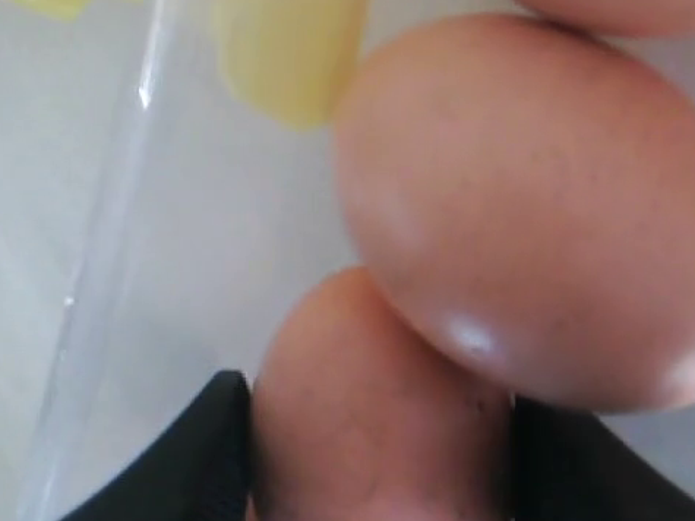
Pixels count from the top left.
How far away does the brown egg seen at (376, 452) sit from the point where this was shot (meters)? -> approximately 0.10 m
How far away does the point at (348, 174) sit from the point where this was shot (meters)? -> approximately 0.09 m
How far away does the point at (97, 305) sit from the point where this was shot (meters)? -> approximately 0.20 m
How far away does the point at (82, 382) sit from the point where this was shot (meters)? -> approximately 0.21 m
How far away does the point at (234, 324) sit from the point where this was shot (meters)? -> approximately 0.17 m
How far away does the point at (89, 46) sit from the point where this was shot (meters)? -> approximately 0.17 m
